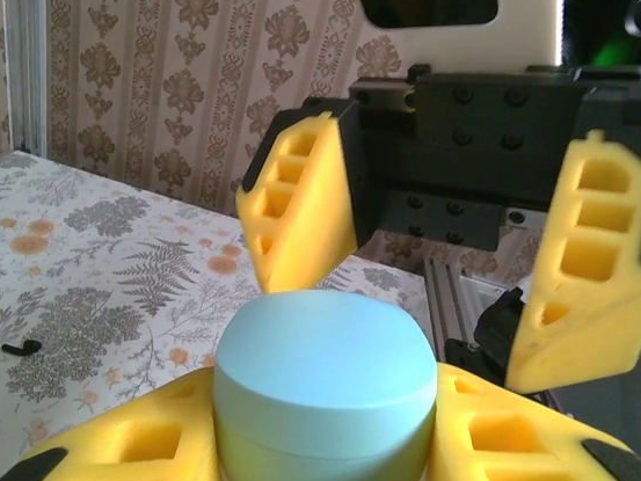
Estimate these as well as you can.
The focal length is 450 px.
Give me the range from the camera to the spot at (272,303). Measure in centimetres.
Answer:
roughly 8.9 centimetres
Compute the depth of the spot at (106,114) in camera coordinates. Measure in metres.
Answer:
roughly 0.752 metres
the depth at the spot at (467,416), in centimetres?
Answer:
roughly 7.0 centimetres
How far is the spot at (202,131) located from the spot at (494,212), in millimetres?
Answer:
roughly 659 millimetres
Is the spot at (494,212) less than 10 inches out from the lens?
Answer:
yes
